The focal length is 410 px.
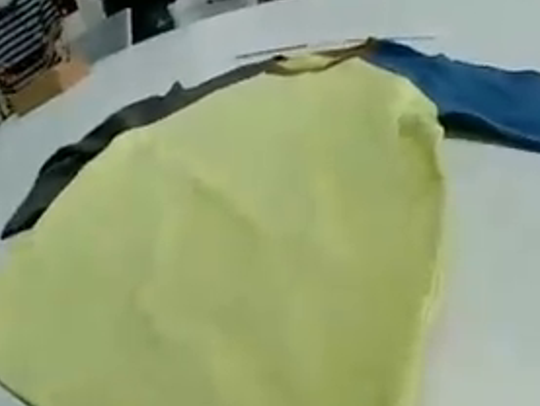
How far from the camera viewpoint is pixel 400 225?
183 millimetres

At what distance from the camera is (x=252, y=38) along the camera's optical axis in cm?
68.8

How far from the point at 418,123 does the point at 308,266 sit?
0.385ft

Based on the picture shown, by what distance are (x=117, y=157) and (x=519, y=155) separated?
327 mm

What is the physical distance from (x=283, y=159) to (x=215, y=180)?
0.046 metres

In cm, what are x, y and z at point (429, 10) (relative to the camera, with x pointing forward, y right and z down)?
(57.3, 22.5, -31.7)

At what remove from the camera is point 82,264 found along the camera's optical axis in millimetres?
260

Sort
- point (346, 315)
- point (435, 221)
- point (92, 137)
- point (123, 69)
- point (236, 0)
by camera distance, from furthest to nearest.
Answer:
1. point (236, 0)
2. point (123, 69)
3. point (92, 137)
4. point (435, 221)
5. point (346, 315)

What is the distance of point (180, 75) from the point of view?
623 mm

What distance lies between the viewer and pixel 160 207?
0.271m

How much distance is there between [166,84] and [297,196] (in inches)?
17.84

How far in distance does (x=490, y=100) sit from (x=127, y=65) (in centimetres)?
93.4

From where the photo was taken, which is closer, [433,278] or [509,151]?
[433,278]

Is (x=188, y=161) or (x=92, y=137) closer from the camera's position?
(x=188, y=161)

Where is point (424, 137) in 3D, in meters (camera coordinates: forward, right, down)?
(0.225, 0.086, -0.040)

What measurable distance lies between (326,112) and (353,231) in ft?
0.425

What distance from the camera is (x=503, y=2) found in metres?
0.576

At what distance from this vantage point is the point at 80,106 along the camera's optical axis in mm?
785

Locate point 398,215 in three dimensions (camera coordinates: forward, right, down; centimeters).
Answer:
(18.9, 6.0, 0.5)

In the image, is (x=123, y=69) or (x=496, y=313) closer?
(x=496, y=313)

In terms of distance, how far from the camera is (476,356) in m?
0.124

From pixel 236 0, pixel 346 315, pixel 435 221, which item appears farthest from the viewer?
pixel 236 0

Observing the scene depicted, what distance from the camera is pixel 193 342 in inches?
6.82
